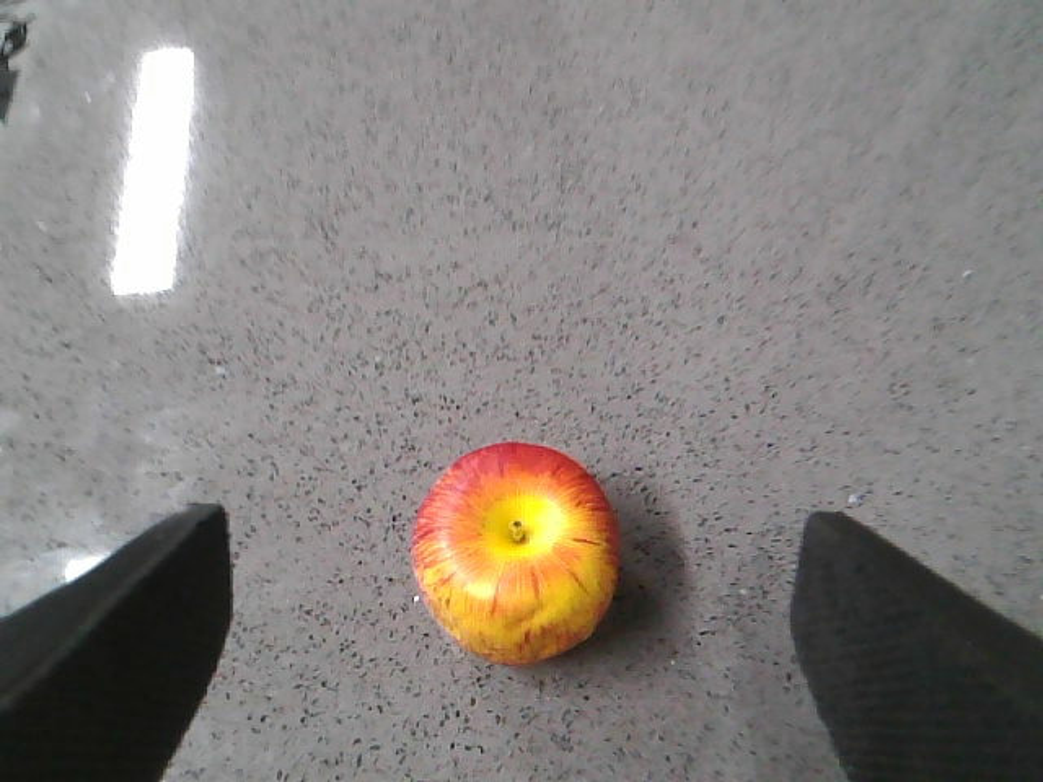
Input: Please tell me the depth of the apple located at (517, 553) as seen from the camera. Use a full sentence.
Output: The apple located at (517, 553) is at a depth of 261 millimeters.
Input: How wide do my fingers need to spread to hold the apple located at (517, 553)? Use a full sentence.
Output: The width of the apple located at (517, 553) is 69 millimeters.
